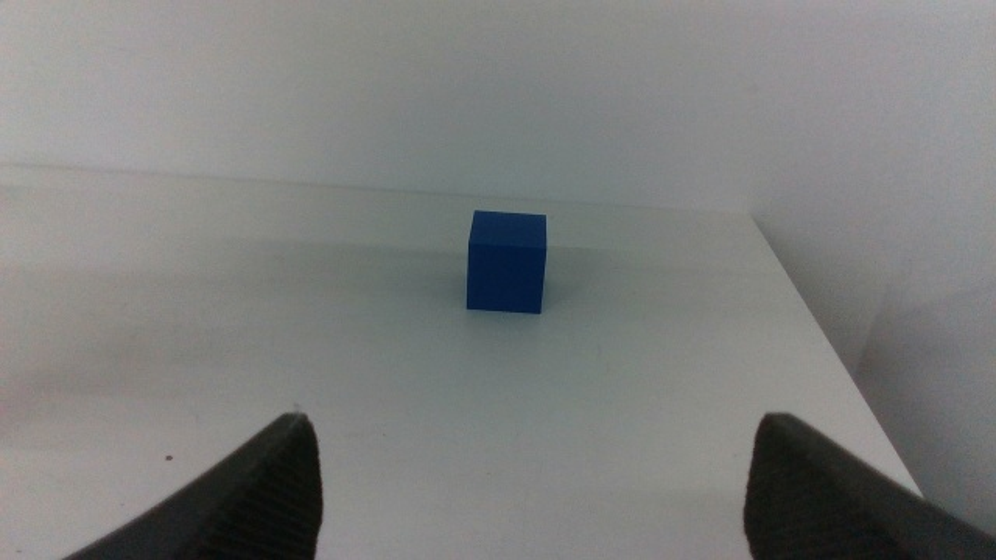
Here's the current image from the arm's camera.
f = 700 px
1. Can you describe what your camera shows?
A dark blue cube sits alone on a pale surface with plain light walls behind it and to the right, and two dark gripper fingers show at the bottom of the view.
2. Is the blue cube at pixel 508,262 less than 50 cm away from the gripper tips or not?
Yes
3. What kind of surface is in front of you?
It is a flat, pale, whitish surface with a few small dark specks.
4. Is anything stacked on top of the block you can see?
No, nothing is on it.
